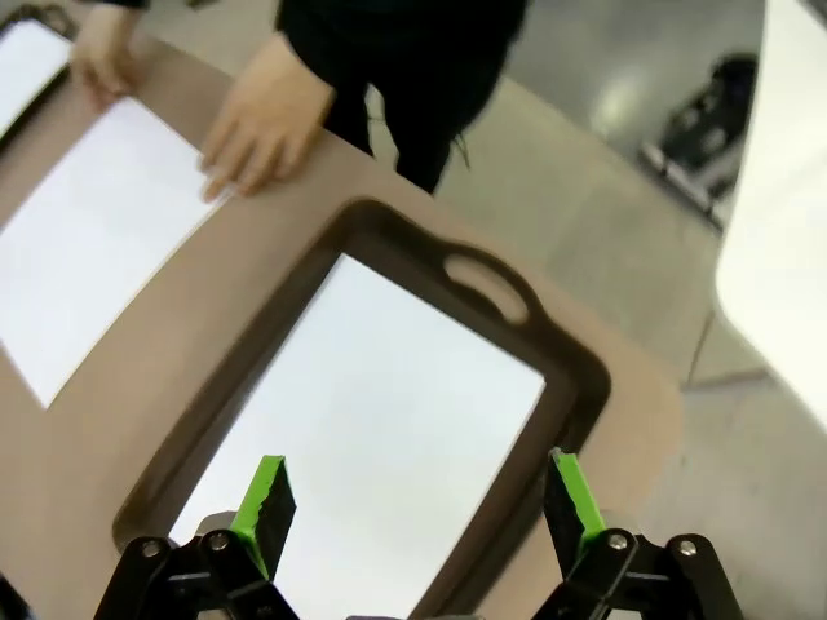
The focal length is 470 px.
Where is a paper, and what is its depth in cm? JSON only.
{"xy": [394, 412], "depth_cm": 37.7}
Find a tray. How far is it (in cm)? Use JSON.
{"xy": [368, 231], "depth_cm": 41.5}
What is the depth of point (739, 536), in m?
1.08
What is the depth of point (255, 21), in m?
1.32
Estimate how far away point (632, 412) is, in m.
0.38
